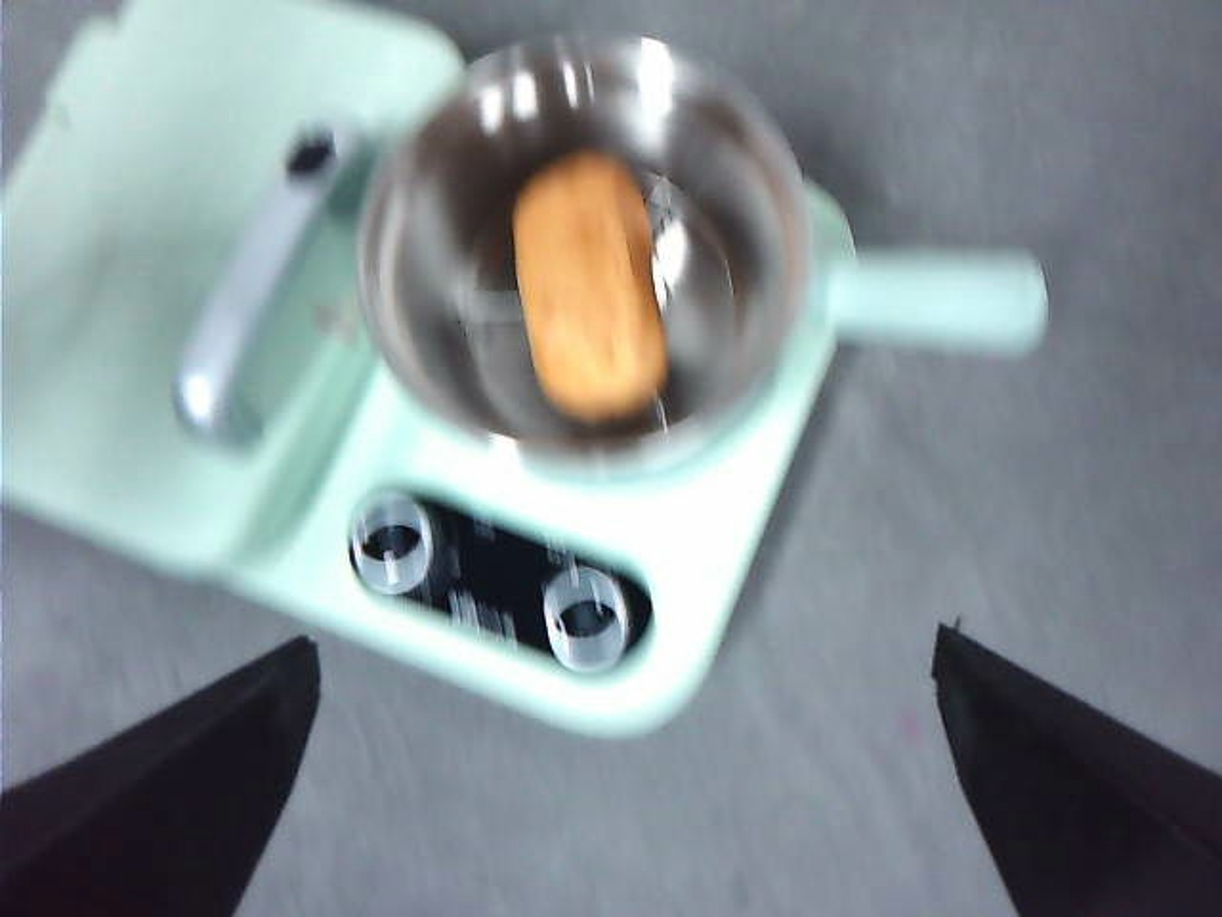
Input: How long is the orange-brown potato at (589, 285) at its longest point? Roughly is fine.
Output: I'd guess 97 millimeters.
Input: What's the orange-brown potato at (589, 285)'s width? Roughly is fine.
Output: 45 millimeters or so.
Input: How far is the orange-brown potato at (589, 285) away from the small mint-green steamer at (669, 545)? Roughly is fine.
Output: Roughly 121 millimeters in a straight line.
